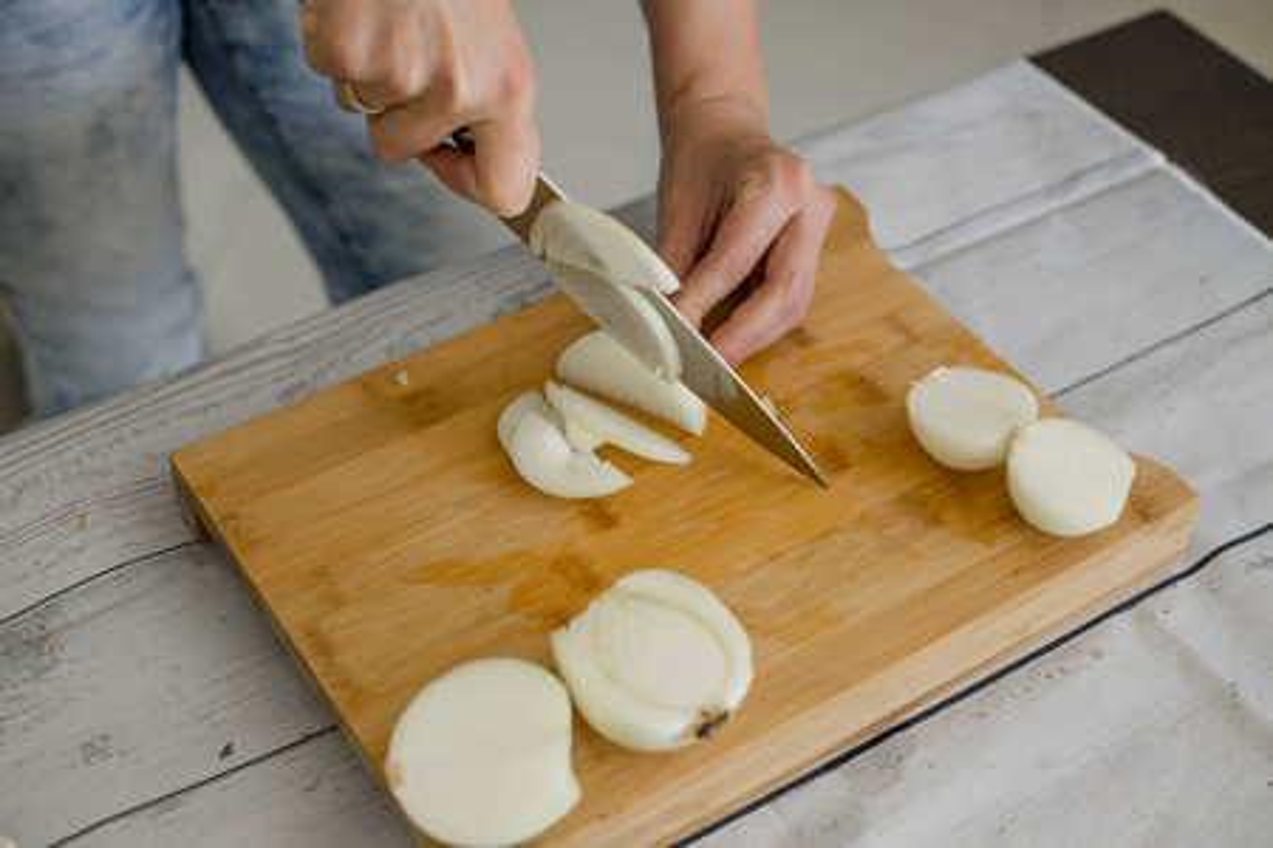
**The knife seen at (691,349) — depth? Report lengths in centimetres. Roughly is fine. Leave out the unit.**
88

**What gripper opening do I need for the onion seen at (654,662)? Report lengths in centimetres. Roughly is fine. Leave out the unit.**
8

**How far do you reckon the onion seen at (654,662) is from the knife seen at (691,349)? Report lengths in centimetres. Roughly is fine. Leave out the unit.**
15

